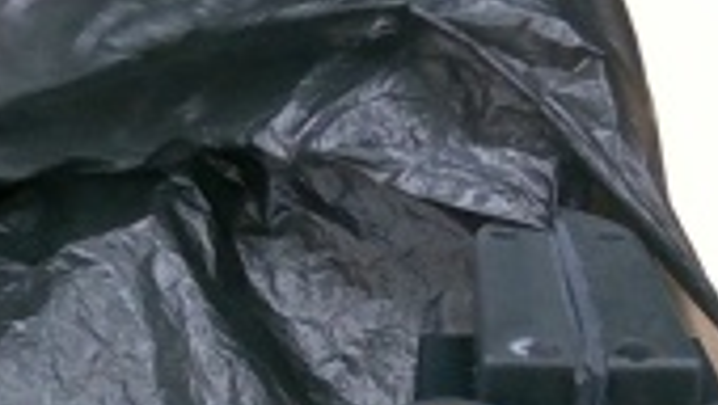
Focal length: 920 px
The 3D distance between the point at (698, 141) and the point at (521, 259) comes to 40.3 centimetres.
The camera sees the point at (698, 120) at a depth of 47.6 centimetres.
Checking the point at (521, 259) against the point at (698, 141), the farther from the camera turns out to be the point at (698, 141).
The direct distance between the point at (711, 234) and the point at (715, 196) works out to 2.8 centimetres.
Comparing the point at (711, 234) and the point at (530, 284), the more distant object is the point at (711, 234).
